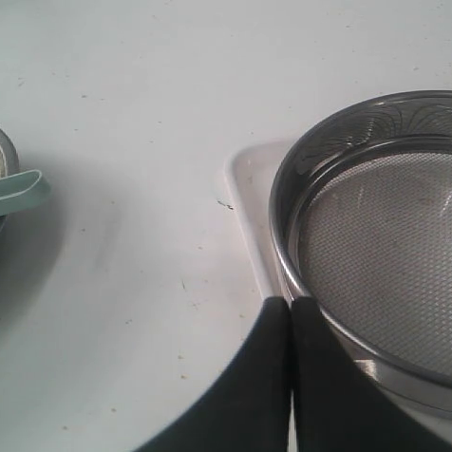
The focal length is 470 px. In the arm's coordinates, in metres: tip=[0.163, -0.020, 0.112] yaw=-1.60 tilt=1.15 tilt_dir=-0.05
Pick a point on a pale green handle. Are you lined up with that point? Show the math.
Pale green handle: at (13, 187)
Where the gripper would land, going straight down: below the image
Error right in the image ≈ -0.143 m
Error up in the image ≈ 0.125 m
Image right, in the arm's axes = (cos(yaw), sin(yaw)) = (cos(-1.60), sin(-1.60)) = (-0.029, -1.000)
Image up, in the arm's axes = (-sin(yaw), cos(yaw)) = (1.000, -0.029)
Move = error right × image right + error up × image up = -0.143 × (-0.029, -1.000) + 0.125 × (1.000, -0.029) = (0.129, 0.139) m
Target = tip + move = (0.163, -0.020) + (0.129, 0.139) = (0.292, 0.119) m
Length of the move = √(0.129² + 0.139²) = 0.190 m
Lined up (within 0.02 m)? 0.190 ≥ 0.02, so no
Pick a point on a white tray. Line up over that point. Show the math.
White tray: at (249, 185)
Where the gripper would land, going straight down: below the image
Error right in the image ≈ -0.019 m
Error up in the image ≈ 0.188 m
Image right, in the arm's axes = (cos(yaw), sin(yaw)) = (cos(-1.60), sin(-1.60)) = (-0.029, -1.000)
Image up, in the arm's axes = (-sin(yaw), cos(yaw)) = (1.000, -0.029)
Move = error right × image right + error up × image up = -0.019 × (-0.029, -1.000) + 0.188 × (1.000, -0.029) = (0.189, 0.014) m
Target = tip + move = (0.163, -0.020) + (0.189, 0.014) = (0.352, -0.006) m
Length of the move = √(0.189² + 0.014²) = 0.190 m
Lined up before the move (within 0.02 m)? 0.190 ≥ 0.02, so no
